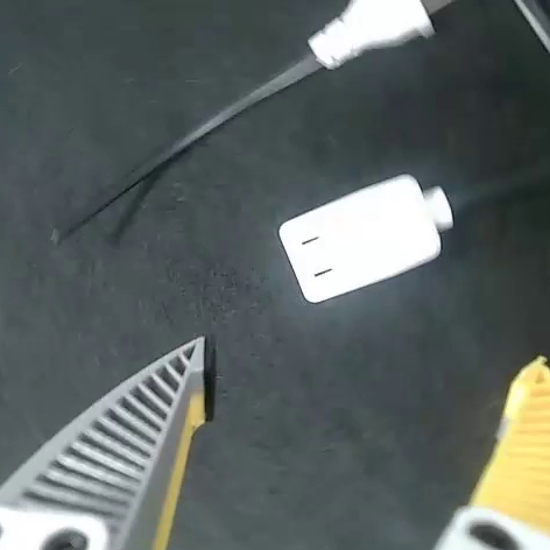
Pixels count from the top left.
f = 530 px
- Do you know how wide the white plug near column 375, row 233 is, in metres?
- 0.030 m or so.
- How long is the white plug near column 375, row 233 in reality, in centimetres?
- Roughly 5.5 cm at its longest.
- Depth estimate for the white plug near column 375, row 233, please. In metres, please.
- Roughly 0.176 m.
